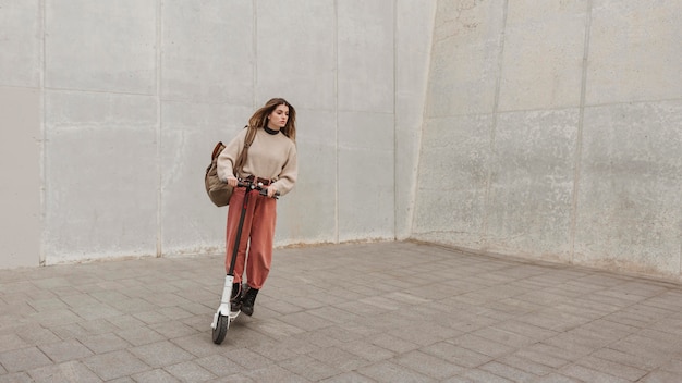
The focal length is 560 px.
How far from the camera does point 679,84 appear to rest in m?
6.57

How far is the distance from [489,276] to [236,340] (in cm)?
359

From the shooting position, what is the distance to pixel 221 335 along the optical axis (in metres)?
3.83

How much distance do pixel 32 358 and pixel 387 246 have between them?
19.2 feet

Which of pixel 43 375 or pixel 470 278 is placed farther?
pixel 470 278

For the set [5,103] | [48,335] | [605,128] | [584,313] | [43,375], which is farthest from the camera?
[605,128]

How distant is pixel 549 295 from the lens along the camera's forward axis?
5.70 meters

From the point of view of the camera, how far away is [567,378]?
3432 millimetres

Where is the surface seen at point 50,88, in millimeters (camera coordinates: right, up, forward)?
(-3230, 1145, 6215)

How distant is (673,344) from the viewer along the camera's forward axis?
165 inches

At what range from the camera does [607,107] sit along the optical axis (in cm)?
718

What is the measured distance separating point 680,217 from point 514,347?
3771 millimetres

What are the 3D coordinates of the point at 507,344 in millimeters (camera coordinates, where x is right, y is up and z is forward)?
(1214, -1119, 4082)

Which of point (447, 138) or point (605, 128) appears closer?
point (605, 128)

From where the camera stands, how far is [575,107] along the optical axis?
24.6ft

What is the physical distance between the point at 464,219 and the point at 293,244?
2660 mm

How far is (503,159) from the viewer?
8.21 m

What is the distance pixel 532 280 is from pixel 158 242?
4.55m

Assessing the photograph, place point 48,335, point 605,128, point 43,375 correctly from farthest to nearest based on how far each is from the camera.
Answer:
point 605,128 > point 48,335 > point 43,375

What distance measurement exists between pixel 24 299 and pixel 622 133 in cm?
688

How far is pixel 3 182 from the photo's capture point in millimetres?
5949

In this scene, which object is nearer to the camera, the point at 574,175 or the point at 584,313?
the point at 584,313

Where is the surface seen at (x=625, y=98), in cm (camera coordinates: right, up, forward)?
(358, 117, 702)
